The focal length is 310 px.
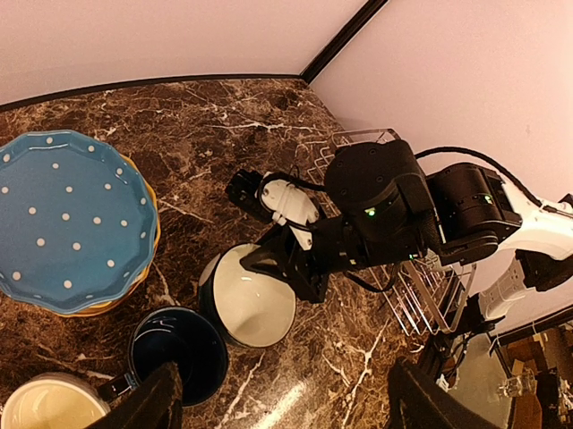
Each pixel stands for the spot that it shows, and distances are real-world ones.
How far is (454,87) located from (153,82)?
26.90 inches

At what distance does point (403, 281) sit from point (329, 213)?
22.5 cm

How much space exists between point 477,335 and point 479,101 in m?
0.64

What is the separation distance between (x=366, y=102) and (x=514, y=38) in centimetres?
44.9

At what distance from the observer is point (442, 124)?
0.69m

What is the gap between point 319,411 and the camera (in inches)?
14.03

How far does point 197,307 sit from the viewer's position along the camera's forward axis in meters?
0.34

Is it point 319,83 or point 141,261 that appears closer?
point 141,261

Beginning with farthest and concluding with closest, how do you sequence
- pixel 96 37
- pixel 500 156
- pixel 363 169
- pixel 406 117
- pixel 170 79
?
1. pixel 406 117
2. pixel 500 156
3. pixel 170 79
4. pixel 96 37
5. pixel 363 169

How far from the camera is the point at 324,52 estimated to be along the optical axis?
0.80 meters

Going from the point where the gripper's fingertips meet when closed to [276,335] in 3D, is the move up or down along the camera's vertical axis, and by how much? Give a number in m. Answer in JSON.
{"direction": "down", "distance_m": 0.075}

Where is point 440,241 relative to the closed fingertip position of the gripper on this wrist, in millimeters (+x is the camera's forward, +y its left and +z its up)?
(137, -130, 33)

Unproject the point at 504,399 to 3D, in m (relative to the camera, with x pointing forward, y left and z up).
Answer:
(0.660, -0.708, -0.576)

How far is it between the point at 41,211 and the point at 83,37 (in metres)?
0.27

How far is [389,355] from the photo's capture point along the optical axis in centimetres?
48.0

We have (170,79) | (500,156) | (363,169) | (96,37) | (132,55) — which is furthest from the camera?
(500,156)

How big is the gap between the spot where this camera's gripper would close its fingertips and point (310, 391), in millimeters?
332

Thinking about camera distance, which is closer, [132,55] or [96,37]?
[96,37]

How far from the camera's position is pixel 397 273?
565 mm

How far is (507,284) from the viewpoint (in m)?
0.41

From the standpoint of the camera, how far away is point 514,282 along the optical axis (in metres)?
0.39

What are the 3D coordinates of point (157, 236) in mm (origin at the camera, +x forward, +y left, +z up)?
(295, 123, -21)

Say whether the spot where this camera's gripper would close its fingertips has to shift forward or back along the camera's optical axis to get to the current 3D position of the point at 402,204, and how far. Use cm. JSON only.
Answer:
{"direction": "forward", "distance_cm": 11.8}

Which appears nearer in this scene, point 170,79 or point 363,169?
point 363,169

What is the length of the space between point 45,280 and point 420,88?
0.84m

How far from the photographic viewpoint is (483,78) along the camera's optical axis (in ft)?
1.90

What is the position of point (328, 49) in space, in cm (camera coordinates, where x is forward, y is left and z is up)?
(78.4, -14.1, 47.5)
